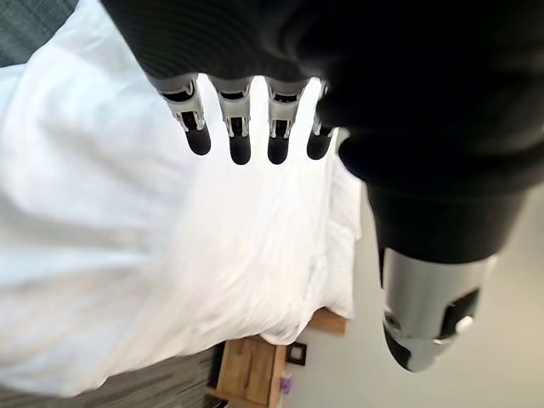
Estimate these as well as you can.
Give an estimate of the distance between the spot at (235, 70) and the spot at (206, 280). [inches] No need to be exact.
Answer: 9 in.
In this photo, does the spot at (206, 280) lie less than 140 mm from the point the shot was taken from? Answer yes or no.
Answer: No.
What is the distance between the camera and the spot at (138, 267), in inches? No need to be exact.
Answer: 9 in.
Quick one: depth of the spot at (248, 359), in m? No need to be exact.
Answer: 1.37 m.
